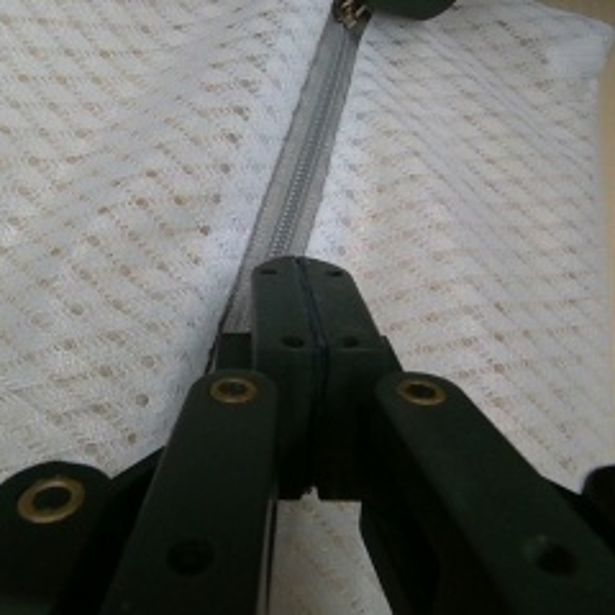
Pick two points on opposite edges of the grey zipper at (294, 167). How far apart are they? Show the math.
Physical size ≈ 1.1 cm
Edges: (278, 162), (324, 178)
Size in pixels = √((324 − 278)² + (178 − 162)²) = 49 px
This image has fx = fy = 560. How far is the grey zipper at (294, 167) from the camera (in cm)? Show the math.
Distance = focal length × physical size / size in pixels = 560 × 1.1 / 49 = 12.6 cm
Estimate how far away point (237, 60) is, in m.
0.134
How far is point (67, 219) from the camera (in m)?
0.118
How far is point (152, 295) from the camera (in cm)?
11.3
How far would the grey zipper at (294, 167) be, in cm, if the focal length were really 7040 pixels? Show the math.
Distance = focal length × physical size / size in pixels = 7040 × 1.1 / 49 = 158.0 cm
